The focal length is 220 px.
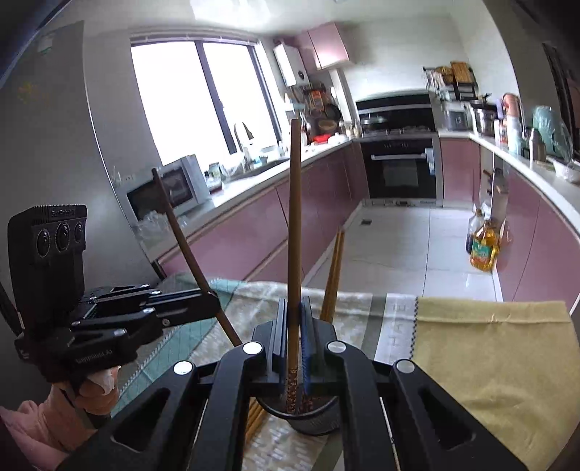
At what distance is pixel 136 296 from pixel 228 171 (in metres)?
1.485

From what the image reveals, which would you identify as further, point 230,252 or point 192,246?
point 230,252

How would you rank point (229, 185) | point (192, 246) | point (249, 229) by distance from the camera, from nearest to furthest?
point (192, 246) → point (249, 229) → point (229, 185)

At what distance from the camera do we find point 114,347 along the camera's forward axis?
0.270 ft

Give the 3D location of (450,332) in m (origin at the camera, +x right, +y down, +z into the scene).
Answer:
(0.217, 0.111, 0.231)

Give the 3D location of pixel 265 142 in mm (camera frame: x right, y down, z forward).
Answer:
(-260, -1090, 2045)

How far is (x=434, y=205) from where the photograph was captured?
6.239 feet

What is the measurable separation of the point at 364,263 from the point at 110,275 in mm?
1504

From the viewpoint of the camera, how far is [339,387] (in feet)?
0.222

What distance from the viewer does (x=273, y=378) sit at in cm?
6.8

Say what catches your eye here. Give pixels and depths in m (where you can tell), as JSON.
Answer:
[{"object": "light wooden chopstick", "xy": [294, 224]}, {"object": "oven", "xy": [398, 166], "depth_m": 1.913}, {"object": "yellow cloth", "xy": [489, 355]}]

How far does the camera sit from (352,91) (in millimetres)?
2084

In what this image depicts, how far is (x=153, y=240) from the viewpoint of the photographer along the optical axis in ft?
2.146

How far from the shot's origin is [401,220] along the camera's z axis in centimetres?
192.3

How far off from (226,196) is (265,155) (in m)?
0.958

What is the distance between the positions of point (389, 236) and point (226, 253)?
4.557 feet

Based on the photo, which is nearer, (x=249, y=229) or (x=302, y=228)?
(x=249, y=229)

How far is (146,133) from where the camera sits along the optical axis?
97.5cm
